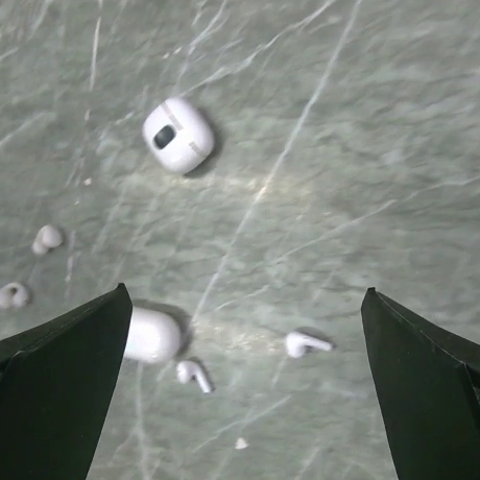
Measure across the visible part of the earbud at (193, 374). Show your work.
True size ~ 2.7 cm
Edge pixels: (176, 367), (209, 381)
Size in pixels = sqrt((209 - 176)**2 + (381 - 367)**2) = 36 px
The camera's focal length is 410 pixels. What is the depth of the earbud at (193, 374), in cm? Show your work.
Distance = focal length * true size / size in pixels = 410 * 2.7 / 36 = 30.8 cm
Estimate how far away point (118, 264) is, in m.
0.337
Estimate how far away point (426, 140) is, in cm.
26.9
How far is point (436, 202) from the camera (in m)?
0.267
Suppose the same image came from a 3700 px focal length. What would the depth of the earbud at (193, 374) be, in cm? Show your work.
Distance = focal length * true size / size in pixels = 3700 * 2.7 / 36 = 277.5 cm
